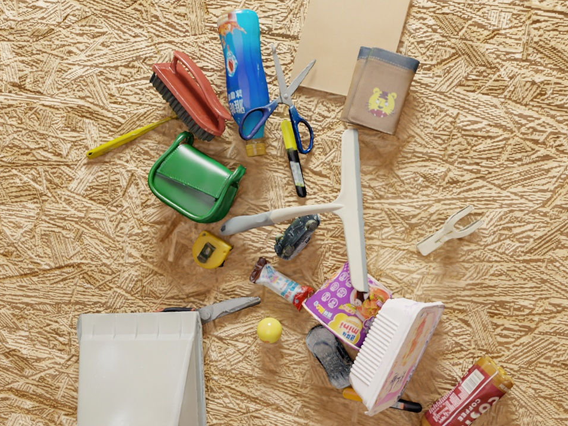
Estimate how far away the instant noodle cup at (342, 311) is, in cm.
80.4
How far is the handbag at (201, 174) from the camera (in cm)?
85.9
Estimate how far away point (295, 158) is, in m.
0.844
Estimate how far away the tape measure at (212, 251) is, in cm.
87.7
